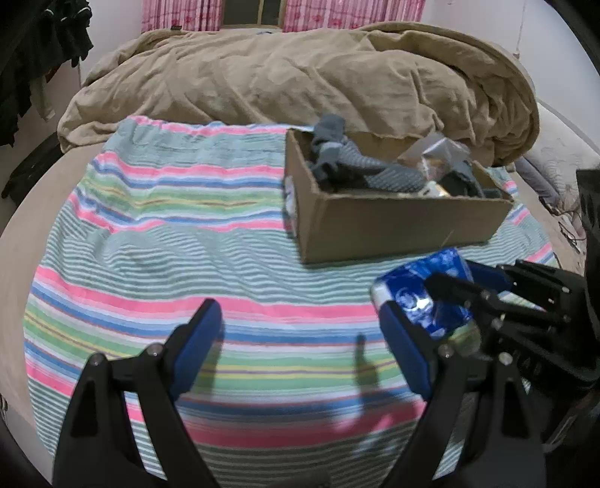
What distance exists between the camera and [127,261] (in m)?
0.156

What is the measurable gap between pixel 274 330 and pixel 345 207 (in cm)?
8.6

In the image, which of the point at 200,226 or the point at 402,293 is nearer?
the point at 402,293

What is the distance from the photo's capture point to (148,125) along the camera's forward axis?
0.772 ft

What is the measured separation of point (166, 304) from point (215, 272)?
0.155ft

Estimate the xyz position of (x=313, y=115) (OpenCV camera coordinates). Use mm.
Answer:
(25, -207, 335)

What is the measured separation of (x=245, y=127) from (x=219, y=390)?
0.318 m

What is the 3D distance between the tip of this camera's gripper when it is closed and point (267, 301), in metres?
0.024

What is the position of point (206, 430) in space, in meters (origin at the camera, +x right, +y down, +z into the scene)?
(-0.050, 0.103, 0.087)

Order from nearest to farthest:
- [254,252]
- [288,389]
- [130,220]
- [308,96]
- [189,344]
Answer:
[189,344]
[288,389]
[254,252]
[130,220]
[308,96]

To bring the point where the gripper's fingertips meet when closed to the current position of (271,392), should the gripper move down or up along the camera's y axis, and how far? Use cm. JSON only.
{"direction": "down", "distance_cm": 4.8}

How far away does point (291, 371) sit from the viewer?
0.390 feet

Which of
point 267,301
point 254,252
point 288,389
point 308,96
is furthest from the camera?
point 308,96

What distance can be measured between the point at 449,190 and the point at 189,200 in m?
0.299

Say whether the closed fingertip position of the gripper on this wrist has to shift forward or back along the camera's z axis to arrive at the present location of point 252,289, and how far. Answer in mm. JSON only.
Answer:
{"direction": "forward", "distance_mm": 19}

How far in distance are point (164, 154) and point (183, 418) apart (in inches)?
10.99

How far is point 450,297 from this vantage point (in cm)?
12.0

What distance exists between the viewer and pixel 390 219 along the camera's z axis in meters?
0.153

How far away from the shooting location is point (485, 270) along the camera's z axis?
0.129 m

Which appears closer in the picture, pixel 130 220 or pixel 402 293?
pixel 402 293

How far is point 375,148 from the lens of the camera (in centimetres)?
23.9

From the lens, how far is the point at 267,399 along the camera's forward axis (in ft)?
0.345

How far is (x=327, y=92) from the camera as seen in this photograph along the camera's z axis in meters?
0.319

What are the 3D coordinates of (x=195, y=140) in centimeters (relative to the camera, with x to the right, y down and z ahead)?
(-13.6, -13.5, 26.3)

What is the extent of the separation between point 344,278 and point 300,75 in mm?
345

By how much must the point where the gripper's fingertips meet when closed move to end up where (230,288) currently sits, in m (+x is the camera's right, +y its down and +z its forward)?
(-0.043, -0.006, 0.012)

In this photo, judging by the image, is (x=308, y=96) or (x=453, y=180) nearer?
(x=453, y=180)
